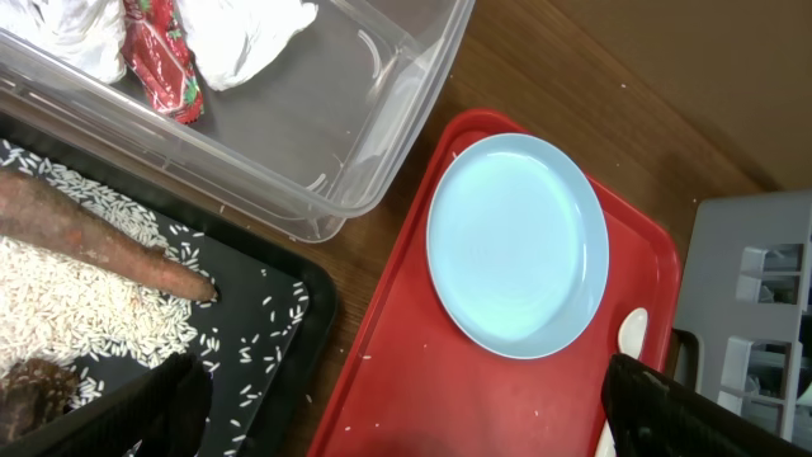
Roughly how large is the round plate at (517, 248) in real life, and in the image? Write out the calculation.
True size ≈ 18.5 cm
Opposite edges: (517, 133), (517, 358)
Apparent size = 358 - 133 = 225 px
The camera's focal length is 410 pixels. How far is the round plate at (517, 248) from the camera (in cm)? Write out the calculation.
Depth = focal length × true size / apparent size = 410 × 18.5 / 225 = 33.7 cm
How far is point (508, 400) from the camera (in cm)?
33.6
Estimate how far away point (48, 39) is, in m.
0.23
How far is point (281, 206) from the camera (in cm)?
27.4
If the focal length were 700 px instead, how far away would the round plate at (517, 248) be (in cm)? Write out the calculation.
Depth = focal length × true size / apparent size = 700 × 18.5 / 225 = 57.6 cm
